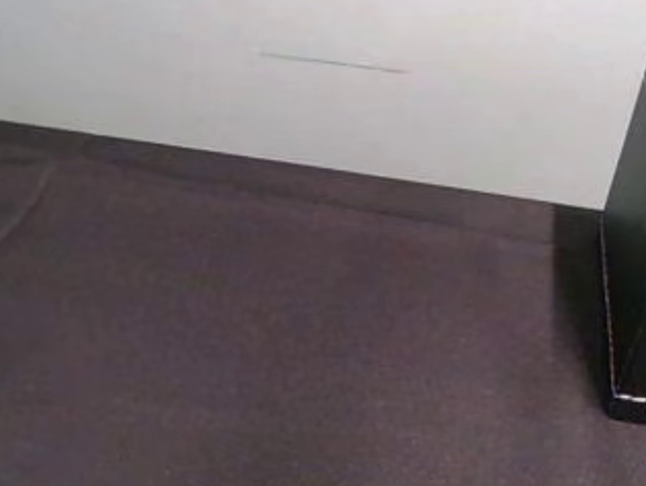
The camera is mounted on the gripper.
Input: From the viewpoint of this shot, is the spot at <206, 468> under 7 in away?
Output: Nope
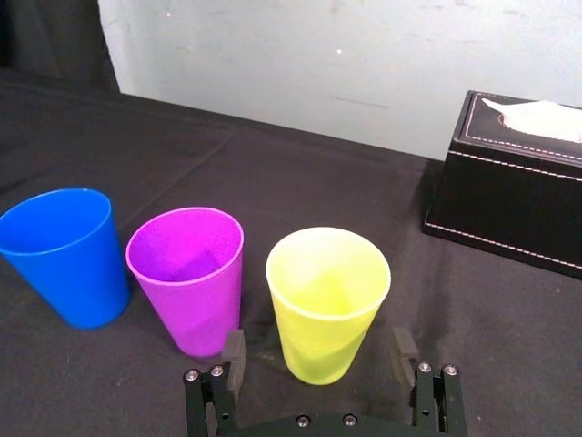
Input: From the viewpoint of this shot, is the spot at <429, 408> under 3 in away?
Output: Nope
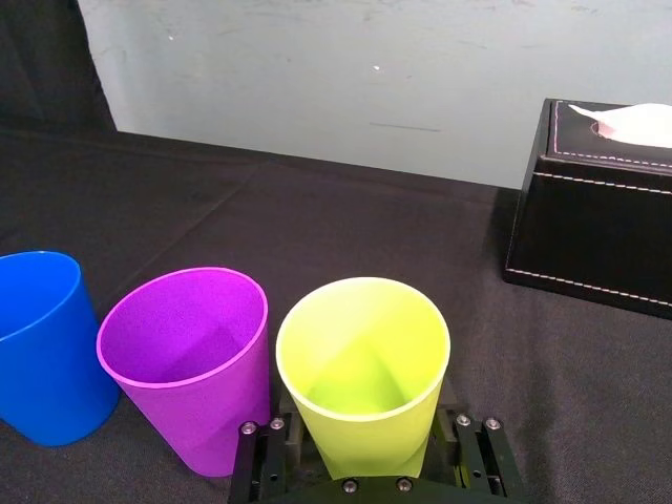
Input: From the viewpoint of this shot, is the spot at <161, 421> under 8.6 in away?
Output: Yep
